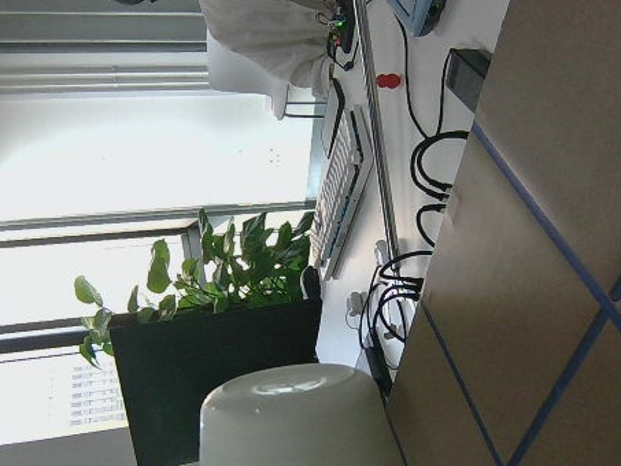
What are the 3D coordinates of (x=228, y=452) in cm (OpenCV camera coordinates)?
(-2.4, 6.5, 18.5)

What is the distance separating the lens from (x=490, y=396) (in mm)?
612

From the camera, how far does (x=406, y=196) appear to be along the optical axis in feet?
3.187

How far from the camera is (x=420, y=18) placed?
0.822m

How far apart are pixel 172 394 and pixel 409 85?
0.617 meters

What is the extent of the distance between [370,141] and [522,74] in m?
0.612

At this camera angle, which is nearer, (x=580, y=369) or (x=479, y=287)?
(x=580, y=369)

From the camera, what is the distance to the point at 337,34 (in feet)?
3.968

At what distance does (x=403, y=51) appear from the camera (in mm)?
948

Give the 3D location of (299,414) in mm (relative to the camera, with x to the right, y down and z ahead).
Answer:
(-3, 53, 182)

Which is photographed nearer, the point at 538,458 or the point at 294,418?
the point at 294,418

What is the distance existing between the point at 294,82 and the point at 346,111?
56.8cm

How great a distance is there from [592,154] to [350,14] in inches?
31.37

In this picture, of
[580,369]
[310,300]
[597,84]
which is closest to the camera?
[597,84]

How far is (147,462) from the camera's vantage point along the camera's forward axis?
1.229 metres

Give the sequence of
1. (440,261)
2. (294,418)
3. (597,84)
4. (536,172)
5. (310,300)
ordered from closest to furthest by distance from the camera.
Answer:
1. (294,418)
2. (597,84)
3. (536,172)
4. (440,261)
5. (310,300)

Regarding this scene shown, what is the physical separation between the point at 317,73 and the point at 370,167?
0.610 m

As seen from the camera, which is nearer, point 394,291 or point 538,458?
point 538,458

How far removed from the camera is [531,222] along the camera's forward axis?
0.524 metres

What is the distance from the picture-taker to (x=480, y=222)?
607mm

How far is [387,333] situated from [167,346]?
1.177 ft

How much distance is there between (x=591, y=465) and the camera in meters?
0.467

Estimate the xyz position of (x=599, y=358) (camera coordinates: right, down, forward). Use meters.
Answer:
(0.210, 0.091, 0.451)
